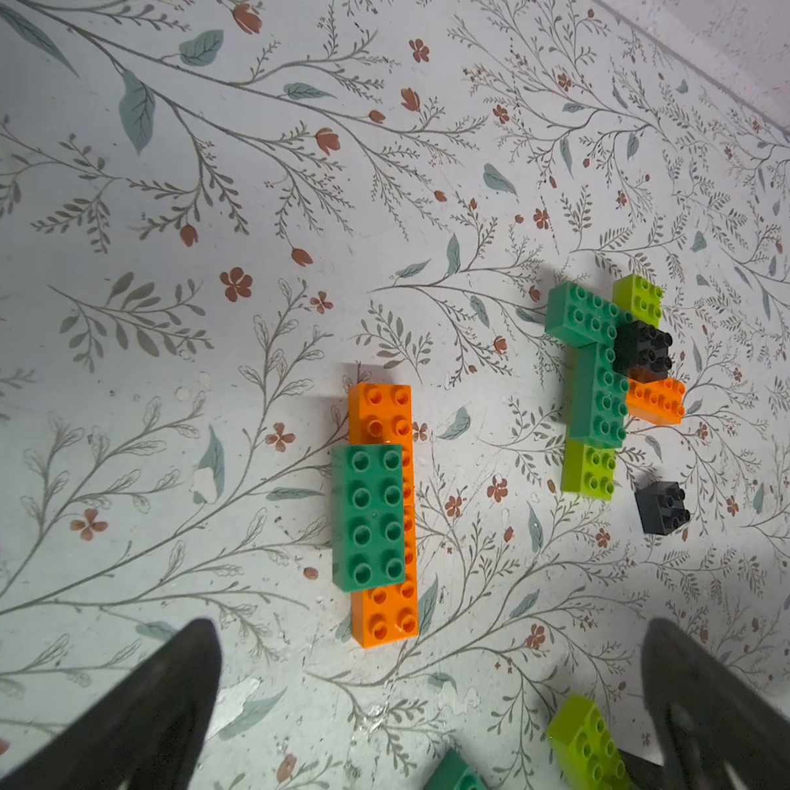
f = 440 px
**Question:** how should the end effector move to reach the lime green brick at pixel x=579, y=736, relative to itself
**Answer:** right 0.089 meters, then down 0.217 meters, then forward 0.092 meters

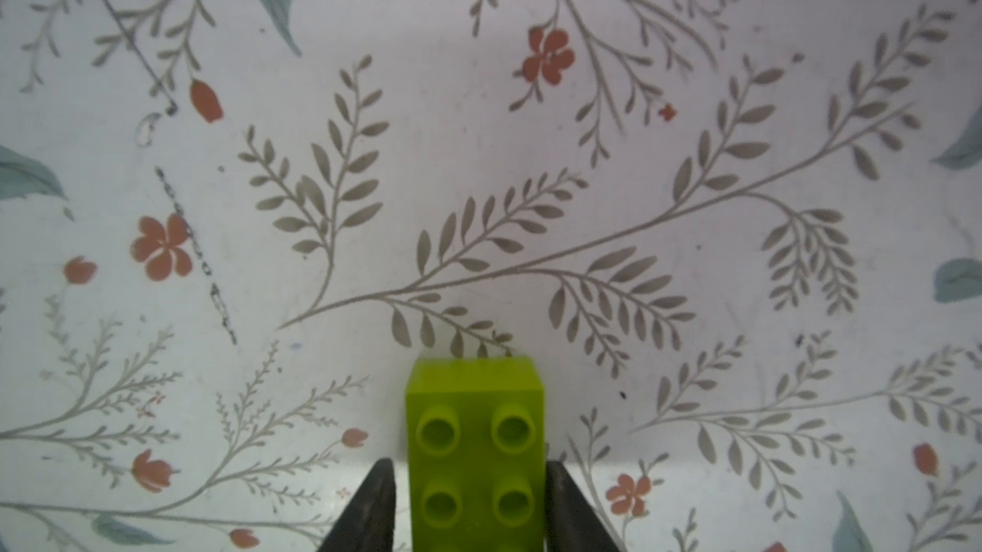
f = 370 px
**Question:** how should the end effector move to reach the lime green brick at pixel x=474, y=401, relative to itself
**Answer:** right 0.001 meters, then up 0.026 meters, then forward 0.001 meters

